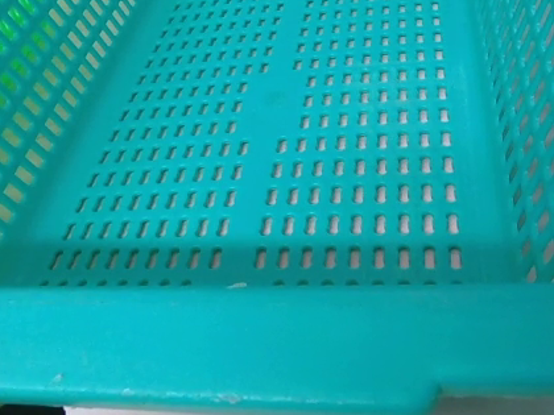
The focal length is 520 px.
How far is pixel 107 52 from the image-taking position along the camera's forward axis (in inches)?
11.91

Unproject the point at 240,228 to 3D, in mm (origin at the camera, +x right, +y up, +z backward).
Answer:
(-14, -9, -210)

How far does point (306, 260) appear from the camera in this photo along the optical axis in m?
0.194

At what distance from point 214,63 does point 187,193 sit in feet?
0.310

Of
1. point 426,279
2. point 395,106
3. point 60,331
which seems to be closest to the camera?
point 60,331

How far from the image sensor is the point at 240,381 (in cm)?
6.2

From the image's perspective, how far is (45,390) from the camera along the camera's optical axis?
6.7cm

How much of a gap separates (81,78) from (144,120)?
4.7cm

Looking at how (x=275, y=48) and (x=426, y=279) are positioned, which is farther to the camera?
(x=275, y=48)

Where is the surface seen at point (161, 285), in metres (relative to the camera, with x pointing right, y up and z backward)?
(-0.044, -0.030, -0.202)

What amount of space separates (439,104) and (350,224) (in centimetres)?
7.5

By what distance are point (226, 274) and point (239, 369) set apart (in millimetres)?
136

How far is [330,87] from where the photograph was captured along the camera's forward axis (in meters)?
0.254

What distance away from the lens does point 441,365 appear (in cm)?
5.8

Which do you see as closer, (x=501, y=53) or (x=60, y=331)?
(x=60, y=331)

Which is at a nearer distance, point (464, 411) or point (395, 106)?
point (464, 411)

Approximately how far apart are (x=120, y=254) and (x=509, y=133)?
16.1cm

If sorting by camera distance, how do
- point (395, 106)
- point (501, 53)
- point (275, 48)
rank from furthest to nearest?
1. point (275, 48)
2. point (395, 106)
3. point (501, 53)

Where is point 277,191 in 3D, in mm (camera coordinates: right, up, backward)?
(1, 7, -219)

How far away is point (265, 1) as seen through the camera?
0.320 meters

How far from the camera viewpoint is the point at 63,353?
6.9cm

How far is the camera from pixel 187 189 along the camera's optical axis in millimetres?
232
